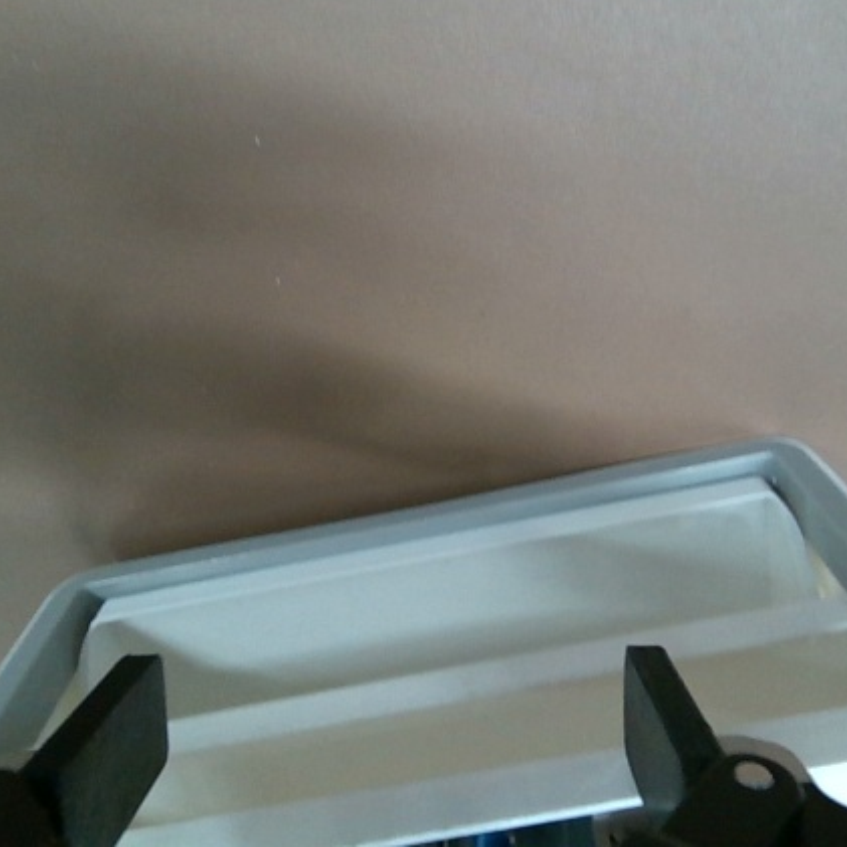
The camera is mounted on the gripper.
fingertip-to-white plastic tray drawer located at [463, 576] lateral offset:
right: 0.6 inches
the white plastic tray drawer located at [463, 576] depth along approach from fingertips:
4.3 inches
